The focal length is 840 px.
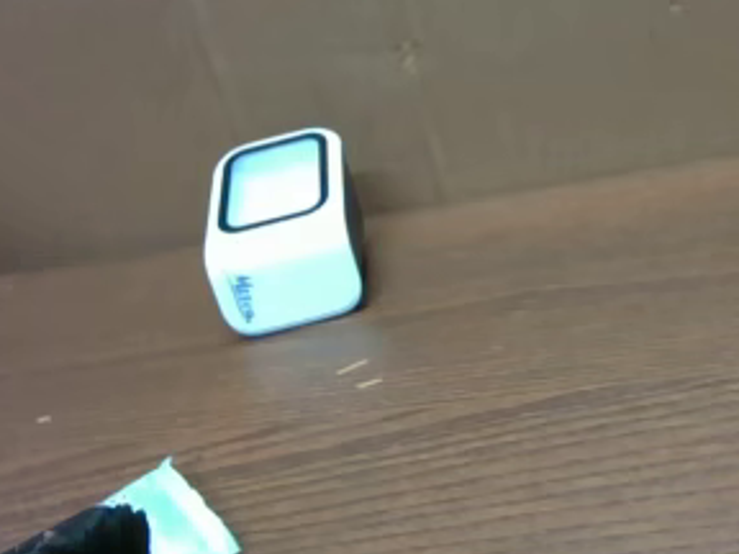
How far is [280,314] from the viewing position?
0.54 m

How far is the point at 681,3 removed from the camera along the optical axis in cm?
52.5

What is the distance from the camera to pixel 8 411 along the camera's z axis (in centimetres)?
56.6

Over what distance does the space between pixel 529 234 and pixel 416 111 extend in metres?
0.13

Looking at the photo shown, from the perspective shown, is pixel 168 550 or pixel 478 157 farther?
pixel 478 157

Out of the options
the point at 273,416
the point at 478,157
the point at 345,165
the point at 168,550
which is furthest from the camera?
the point at 478,157

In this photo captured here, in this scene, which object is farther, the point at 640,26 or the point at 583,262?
the point at 640,26

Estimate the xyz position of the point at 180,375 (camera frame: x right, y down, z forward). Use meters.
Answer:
(-0.109, 0.059, 0.535)

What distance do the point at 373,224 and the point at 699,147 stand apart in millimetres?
252

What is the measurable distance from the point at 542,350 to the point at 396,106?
26.1 centimetres

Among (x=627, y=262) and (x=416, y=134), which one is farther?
(x=416, y=134)

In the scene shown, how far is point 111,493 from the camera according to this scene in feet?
1.47

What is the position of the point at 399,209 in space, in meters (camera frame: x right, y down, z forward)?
(0.026, -0.054, 0.663)

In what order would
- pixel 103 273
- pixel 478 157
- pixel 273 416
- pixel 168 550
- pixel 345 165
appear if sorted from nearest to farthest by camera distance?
pixel 168 550, pixel 273 416, pixel 345 165, pixel 478 157, pixel 103 273

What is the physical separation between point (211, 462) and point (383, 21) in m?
0.32

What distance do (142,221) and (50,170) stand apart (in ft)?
0.27

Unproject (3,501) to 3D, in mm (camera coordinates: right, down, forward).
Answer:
(-183, 115, 476)

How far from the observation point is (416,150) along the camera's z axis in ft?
2.09

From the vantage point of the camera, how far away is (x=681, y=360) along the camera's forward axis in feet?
1.27

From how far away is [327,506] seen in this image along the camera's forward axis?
385 mm

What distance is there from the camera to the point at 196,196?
0.71m

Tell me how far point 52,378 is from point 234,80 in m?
0.24

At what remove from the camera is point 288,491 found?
0.41 m
